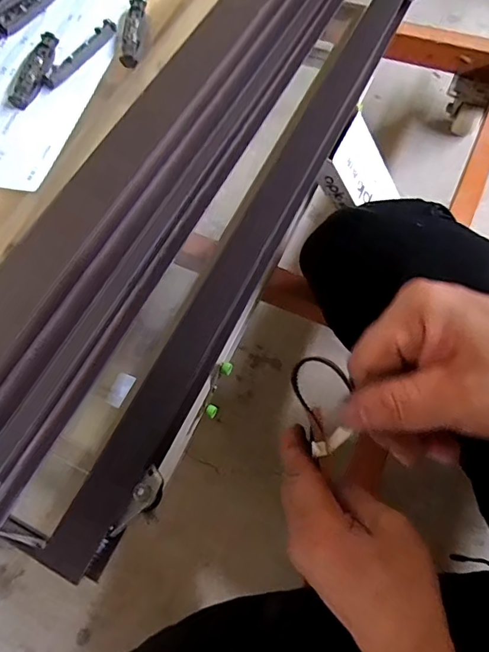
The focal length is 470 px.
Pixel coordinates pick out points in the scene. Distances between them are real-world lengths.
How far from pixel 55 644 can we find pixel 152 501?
47.4cm

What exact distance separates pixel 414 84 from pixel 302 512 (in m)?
1.041

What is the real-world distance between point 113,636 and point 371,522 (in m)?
0.526

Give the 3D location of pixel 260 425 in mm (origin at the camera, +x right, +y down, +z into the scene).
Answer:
(27, 162, 768)

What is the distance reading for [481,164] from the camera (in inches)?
29.36

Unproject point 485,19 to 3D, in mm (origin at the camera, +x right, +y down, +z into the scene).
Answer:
(609, -773, 1187)

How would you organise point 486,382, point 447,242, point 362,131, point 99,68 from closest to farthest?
1. point 486,382
2. point 99,68
3. point 447,242
4. point 362,131

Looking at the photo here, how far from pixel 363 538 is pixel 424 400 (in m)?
0.105

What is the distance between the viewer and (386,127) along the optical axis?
3.687 feet

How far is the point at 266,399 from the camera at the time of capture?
0.783 metres

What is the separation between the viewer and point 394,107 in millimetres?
1090

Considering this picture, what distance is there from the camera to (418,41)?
884 millimetres

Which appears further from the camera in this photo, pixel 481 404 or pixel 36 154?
pixel 36 154

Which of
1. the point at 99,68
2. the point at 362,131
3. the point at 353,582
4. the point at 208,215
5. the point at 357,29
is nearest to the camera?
the point at 353,582

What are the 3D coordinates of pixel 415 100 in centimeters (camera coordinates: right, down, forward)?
(38.5, -50.8, 106.0)

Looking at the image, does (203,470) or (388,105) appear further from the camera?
(388,105)

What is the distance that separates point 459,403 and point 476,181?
0.648m

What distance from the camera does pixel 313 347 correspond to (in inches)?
31.29

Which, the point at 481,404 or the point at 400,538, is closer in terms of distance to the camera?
the point at 481,404

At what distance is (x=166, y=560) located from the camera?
66.4 cm

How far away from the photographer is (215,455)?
73.9cm

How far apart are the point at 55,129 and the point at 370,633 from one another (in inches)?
14.16

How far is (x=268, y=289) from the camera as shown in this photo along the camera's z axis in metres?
0.661
